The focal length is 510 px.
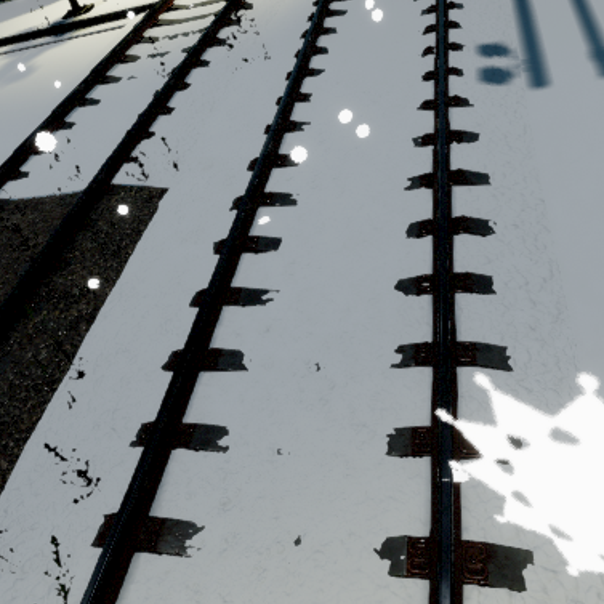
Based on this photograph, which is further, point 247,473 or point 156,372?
point 156,372

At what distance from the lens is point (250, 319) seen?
4.72 metres

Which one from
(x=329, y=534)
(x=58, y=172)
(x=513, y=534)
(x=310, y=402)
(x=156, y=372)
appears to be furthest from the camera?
(x=58, y=172)

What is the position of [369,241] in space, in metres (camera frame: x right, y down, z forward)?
(0.66, -0.55, 5.17)

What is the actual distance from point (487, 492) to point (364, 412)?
1015 mm

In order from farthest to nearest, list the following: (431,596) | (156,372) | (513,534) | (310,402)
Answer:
(156,372)
(310,402)
(513,534)
(431,596)

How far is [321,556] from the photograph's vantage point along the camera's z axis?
2.96 metres

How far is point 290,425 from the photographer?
3.74 metres

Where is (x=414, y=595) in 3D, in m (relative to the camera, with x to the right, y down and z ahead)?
(0.63, 1.65, 2.67)

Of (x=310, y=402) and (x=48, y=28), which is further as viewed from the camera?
(x=48, y=28)

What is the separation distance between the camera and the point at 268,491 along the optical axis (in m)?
3.38

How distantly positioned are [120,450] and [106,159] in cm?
509

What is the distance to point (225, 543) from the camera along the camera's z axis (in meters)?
3.14

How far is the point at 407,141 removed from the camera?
6372 mm

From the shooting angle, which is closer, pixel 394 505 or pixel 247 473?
pixel 394 505

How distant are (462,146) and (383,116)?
134cm

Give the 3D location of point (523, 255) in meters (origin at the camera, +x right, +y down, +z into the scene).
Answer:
(1.95, -0.37, 4.67)

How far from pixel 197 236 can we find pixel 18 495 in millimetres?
3215

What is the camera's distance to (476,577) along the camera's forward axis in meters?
2.63

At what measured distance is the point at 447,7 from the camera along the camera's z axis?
8995mm

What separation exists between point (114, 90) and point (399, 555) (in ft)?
32.9

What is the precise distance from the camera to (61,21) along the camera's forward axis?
14625 millimetres

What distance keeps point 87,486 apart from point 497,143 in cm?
542
